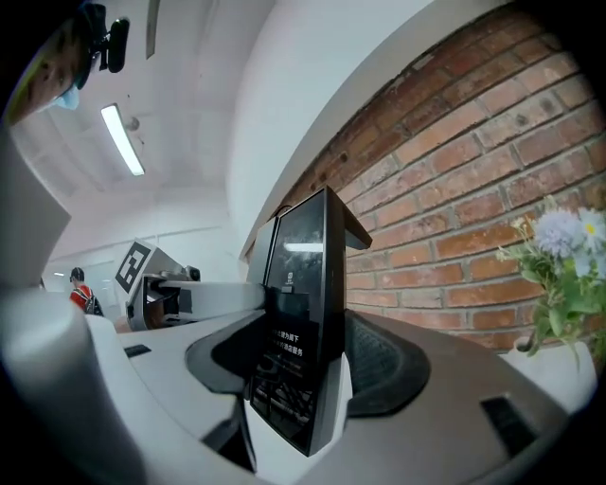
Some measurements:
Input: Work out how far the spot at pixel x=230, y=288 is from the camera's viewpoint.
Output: approx. 9.7 cm
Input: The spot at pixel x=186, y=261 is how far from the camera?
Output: approx. 214.2 cm
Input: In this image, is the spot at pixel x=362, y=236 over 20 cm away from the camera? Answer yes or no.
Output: no
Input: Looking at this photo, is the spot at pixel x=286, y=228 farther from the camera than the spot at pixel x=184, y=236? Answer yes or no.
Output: no
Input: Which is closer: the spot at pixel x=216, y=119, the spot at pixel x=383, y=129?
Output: the spot at pixel x=383, y=129
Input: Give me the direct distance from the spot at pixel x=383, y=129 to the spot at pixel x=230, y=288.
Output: approx. 47.5 cm
